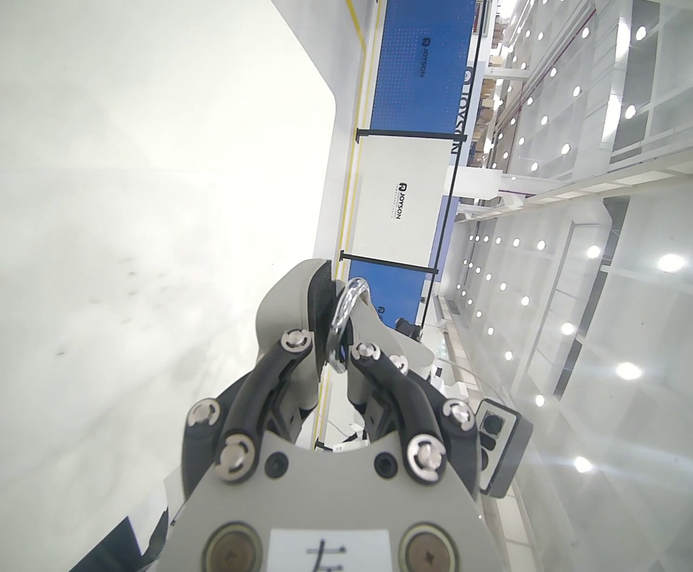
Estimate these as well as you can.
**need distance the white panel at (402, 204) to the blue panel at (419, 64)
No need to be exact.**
roughly 5 ft

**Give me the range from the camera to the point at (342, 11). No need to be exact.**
roughly 6 ft

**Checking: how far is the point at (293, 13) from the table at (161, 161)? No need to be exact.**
roughly 6 ft

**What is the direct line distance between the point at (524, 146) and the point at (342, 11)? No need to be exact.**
roughly 31 ft

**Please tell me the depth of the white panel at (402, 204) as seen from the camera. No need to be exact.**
roughly 10 ft

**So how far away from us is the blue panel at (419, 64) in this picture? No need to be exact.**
roughly 8 ft

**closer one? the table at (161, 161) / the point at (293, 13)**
the table at (161, 161)

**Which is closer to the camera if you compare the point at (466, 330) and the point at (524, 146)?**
the point at (524, 146)

